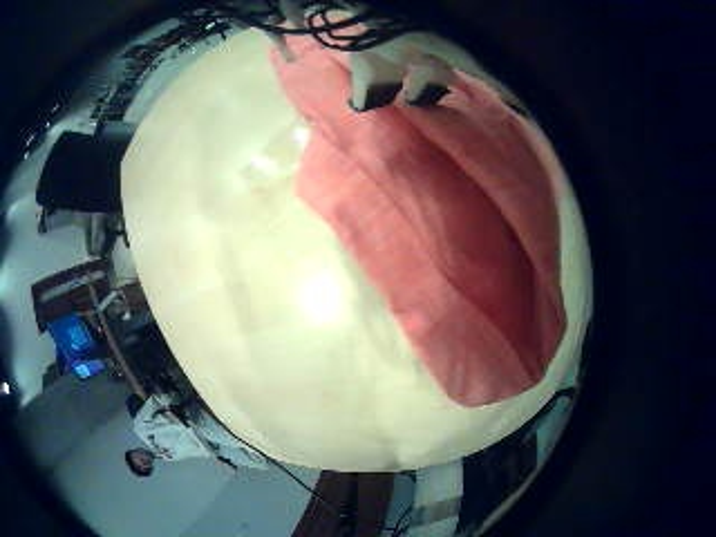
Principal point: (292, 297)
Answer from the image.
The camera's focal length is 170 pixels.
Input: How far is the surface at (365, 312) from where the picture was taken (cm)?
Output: 11 cm
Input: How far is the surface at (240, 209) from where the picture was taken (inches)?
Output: 5 in
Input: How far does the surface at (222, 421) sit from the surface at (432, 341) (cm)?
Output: 41 cm
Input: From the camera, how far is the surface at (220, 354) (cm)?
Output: 20 cm
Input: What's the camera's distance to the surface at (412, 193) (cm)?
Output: 6 cm
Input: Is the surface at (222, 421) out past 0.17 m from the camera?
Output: yes
